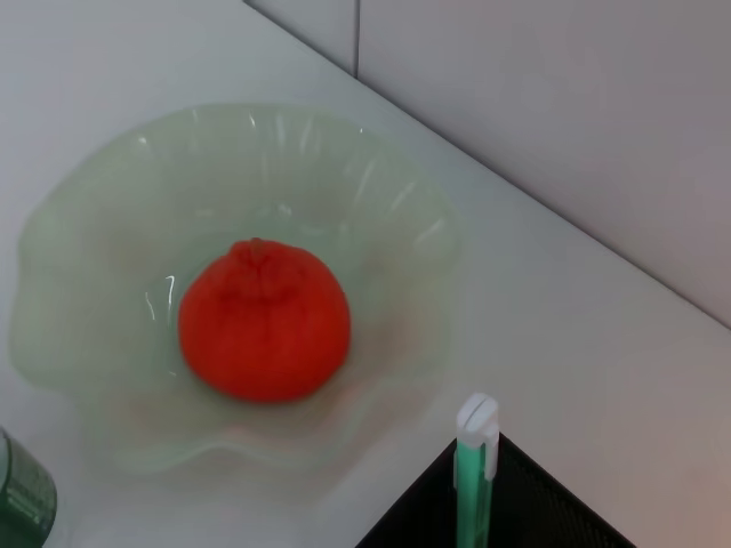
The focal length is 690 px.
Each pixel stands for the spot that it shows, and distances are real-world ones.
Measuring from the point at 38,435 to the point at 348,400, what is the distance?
0.15m

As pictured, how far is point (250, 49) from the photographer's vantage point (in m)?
0.51

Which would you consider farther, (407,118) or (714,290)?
(407,118)

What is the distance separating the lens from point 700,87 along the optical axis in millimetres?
325

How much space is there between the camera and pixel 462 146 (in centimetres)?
46.9

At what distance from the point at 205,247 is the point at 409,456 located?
0.546ft

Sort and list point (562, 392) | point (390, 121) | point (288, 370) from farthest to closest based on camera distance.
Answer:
point (390, 121)
point (562, 392)
point (288, 370)

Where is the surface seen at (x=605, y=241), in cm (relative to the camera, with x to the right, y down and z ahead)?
(14.3, -2.1, 42.6)

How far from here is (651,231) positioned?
0.40 m

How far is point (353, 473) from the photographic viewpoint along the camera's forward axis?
13.29 inches

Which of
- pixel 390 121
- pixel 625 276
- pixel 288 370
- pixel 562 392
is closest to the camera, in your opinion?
pixel 288 370

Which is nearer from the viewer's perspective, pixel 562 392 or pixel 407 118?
pixel 562 392

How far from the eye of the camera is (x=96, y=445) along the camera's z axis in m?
0.34

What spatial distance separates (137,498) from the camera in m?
0.33

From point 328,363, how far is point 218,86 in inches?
9.79

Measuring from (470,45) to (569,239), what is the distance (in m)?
0.13

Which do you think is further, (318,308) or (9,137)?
(9,137)

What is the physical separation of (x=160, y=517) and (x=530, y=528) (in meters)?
0.18

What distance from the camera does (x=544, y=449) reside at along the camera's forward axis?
0.35 meters

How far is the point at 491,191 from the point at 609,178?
77 millimetres

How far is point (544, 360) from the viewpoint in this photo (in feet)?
1.24

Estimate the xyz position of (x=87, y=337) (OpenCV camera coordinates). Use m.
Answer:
(-0.139, 0.030, 0.338)

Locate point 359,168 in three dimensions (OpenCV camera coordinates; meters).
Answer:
(-0.008, -0.062, 0.398)
